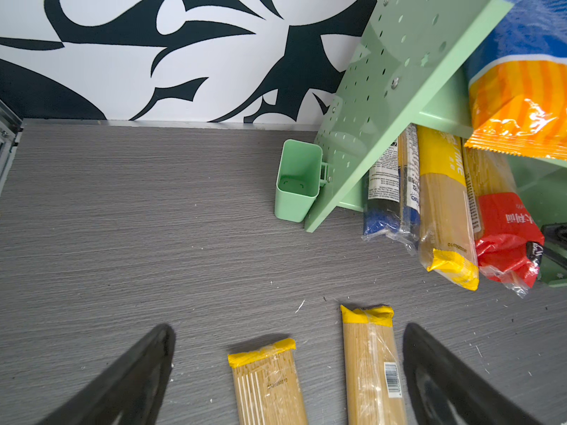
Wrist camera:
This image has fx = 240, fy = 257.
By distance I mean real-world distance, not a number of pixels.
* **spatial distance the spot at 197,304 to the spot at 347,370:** 0.234 m
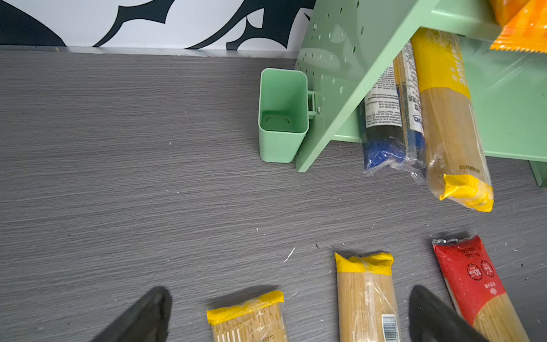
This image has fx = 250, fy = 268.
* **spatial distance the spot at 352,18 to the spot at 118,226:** 0.358 m
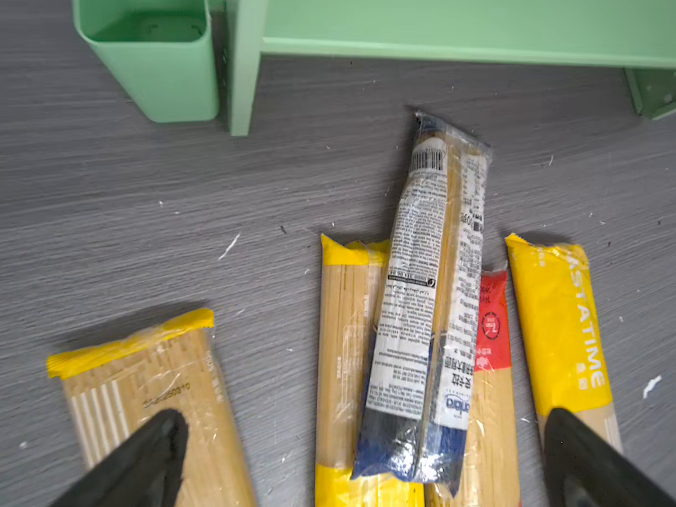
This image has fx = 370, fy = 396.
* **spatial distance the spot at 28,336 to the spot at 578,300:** 0.429 m
